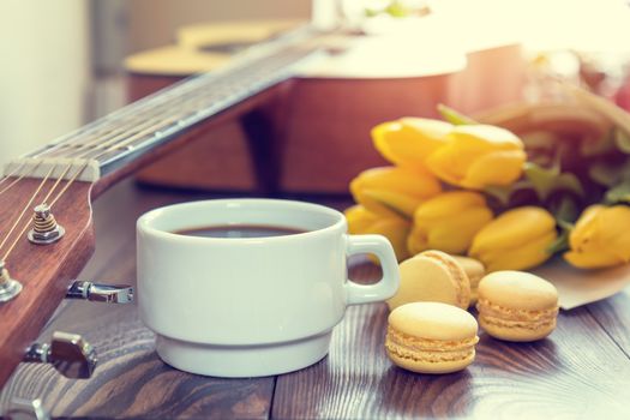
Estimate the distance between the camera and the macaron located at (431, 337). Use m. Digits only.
0.686
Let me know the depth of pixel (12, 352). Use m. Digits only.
0.595
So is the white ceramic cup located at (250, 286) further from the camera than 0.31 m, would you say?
yes
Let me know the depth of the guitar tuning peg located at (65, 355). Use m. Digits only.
0.610
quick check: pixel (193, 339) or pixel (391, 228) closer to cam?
pixel (193, 339)
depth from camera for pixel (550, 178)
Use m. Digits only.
0.907
